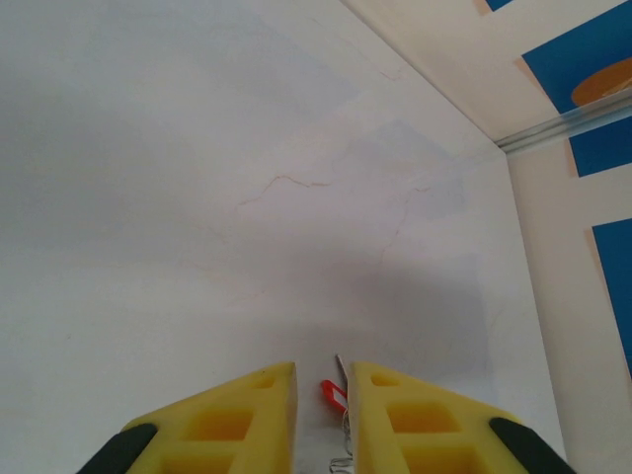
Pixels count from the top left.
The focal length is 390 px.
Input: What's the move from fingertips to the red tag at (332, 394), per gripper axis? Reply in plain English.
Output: 1.0 centimeters to the right, 18.3 centimeters down and 16.2 centimeters forward from the fingertips.
